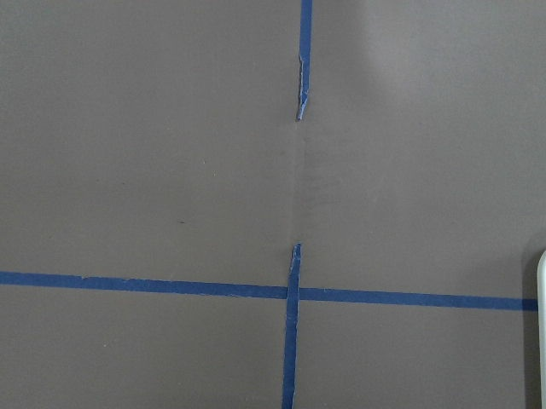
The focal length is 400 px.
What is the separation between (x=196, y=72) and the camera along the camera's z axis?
343 millimetres

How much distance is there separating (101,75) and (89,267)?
0.162 metres

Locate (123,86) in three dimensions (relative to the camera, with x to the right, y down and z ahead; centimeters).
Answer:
(-12.8, -10.2, 33.7)

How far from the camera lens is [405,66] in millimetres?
356

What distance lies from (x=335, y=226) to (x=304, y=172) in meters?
0.052

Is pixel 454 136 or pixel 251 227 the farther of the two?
pixel 454 136

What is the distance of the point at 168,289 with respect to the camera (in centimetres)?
31.7

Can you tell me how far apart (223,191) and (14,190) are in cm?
16.9

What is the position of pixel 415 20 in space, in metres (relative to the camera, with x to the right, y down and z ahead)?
(0.130, -0.170, 0.362)

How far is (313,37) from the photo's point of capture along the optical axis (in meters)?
0.354

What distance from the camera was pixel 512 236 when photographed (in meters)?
0.340

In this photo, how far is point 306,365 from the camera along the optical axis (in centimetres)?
31.5

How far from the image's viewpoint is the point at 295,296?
1.057ft

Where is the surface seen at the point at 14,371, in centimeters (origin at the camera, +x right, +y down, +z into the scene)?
(-19.8, 12.7, 30.2)

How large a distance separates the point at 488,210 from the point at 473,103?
9.6 centimetres

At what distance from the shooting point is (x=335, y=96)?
0.347 m

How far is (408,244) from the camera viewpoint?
0.334 metres

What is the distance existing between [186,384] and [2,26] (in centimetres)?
33.8

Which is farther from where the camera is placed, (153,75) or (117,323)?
(153,75)

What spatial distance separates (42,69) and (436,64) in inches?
13.54

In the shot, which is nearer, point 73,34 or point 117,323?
point 117,323
